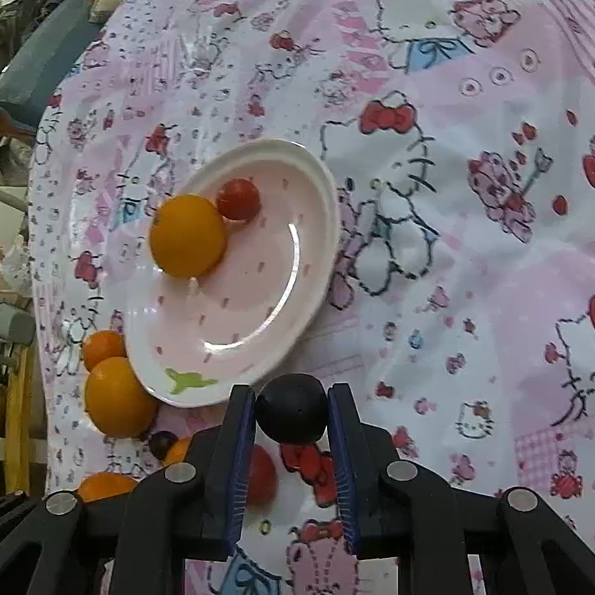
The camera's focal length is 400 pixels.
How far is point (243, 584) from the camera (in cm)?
18.7
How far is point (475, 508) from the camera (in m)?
0.07
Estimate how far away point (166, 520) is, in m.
0.07
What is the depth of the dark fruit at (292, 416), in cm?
12.2
